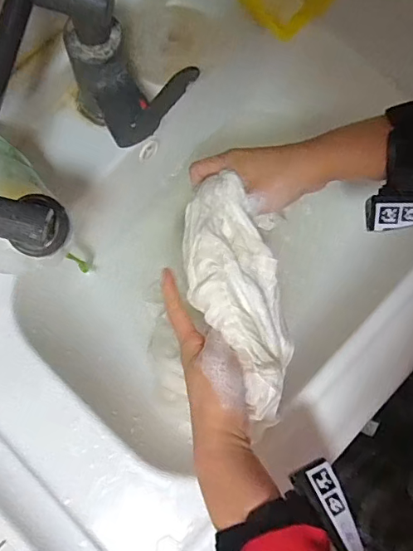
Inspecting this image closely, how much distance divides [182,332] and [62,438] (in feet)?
0.51

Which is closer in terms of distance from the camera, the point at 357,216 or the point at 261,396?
the point at 261,396

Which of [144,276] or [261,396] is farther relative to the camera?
[144,276]

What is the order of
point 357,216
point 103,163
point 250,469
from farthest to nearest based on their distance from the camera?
point 357,216 → point 103,163 → point 250,469

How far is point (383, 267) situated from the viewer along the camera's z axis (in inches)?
20.93

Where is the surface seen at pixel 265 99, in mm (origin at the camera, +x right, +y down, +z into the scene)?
(74, -220, 591)

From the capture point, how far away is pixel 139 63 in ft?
1.56

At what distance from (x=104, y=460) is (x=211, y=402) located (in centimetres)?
14.4

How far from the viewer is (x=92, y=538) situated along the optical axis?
16.06 inches

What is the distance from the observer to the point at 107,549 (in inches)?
16.03

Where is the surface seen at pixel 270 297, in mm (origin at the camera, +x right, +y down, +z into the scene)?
(55, 19, 403)

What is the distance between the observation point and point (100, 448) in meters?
0.43

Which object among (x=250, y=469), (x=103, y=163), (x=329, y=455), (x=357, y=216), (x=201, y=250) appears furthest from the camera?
(x=357, y=216)

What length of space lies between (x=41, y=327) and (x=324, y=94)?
42.9cm

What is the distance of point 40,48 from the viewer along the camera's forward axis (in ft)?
1.46

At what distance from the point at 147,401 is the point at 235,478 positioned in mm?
192

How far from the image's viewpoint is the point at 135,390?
50.1 cm

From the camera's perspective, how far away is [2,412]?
0.42m

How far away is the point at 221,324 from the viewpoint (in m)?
0.38

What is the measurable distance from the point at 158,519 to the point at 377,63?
1.747 feet

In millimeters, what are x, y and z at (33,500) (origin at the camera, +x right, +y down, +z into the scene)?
(-154, 200, 403)

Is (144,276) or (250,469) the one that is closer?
(250,469)

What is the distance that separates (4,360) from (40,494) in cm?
12.5
